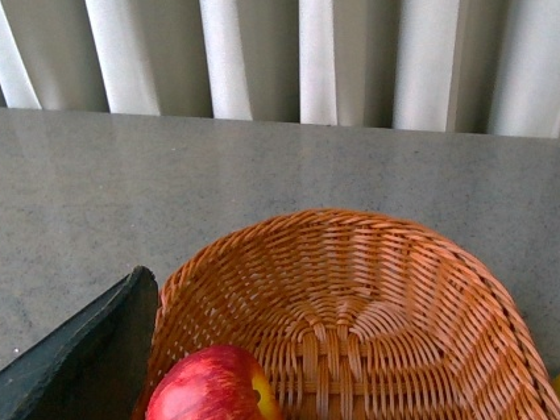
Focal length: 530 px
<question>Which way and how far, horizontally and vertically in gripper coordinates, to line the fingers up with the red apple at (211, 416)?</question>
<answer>5.9 cm left / 15.3 cm down</answer>
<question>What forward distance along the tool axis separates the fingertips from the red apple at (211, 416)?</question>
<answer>About 8.0 cm</answer>
